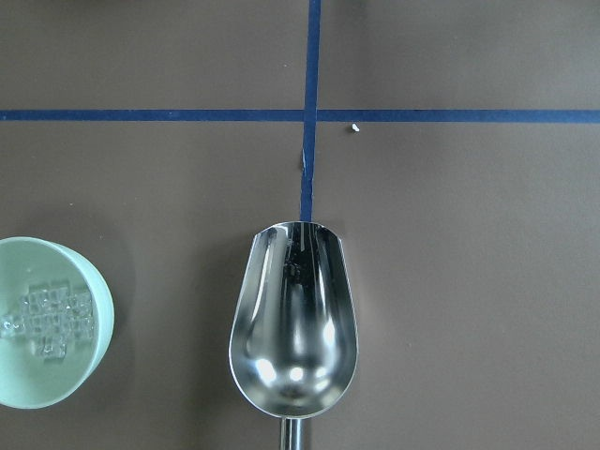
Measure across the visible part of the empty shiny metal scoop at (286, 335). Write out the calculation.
Physical span ≈ 9.6 cm
Edge pixels: (231, 335), (355, 335)
Apparent span = 355 - 231 = 124 px
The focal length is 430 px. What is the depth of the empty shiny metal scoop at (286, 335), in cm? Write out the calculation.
Distance = focal length · physical span / apparent span = 430 · 9.6 / 124 = 33.3 cm
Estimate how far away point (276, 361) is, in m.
0.332
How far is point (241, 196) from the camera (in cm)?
37.1
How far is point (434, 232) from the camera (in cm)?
34.9
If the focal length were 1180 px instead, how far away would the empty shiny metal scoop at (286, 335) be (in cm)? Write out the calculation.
Distance = focal length · physical span / apparent span = 1180 · 9.6 / 124 = 91.4 cm
